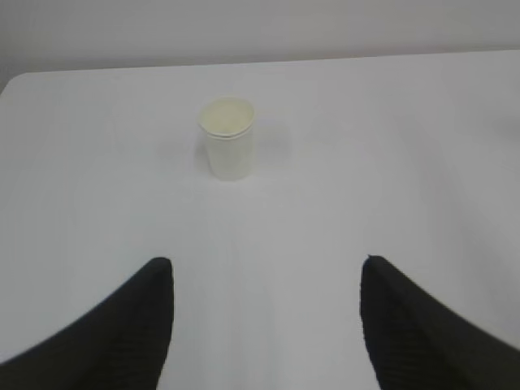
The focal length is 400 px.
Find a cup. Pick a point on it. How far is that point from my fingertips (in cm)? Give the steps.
Where the fingertips would meet: pixel (267, 287), depth ≈ 12.0 cm
Cup: pixel (226, 118), depth ≈ 51.2 cm
Forward = object depth - fingertip depth = 51.2 - 12.0 = 39.2 cm
Right of the fingertips ≈ -4.6 cm
Down from the fingertips ≈ -11.3 cm
Distance = √(forward² + right² + down²) = √(39.2² + (-4.6)² + (-11.3)²) = 41.1 cm
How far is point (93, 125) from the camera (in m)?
0.593
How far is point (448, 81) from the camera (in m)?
0.667
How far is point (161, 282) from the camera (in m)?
0.106
